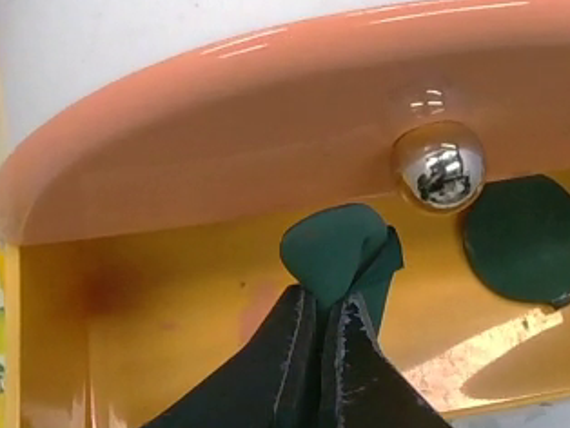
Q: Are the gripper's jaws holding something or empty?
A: The jaws are holding a thin green piece of material.
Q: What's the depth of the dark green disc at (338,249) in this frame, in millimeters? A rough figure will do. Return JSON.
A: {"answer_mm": 138}
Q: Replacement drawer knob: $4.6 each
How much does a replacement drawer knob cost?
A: A replacement drawer knob costs $4.6.
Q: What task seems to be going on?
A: Picking up or placing a green piece in a drawer
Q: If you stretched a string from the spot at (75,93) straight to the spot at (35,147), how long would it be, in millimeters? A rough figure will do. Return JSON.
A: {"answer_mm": 17}
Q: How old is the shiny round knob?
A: The photo can't show how old the knob is.
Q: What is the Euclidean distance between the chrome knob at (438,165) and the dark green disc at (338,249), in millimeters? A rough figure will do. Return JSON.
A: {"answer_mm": 37}
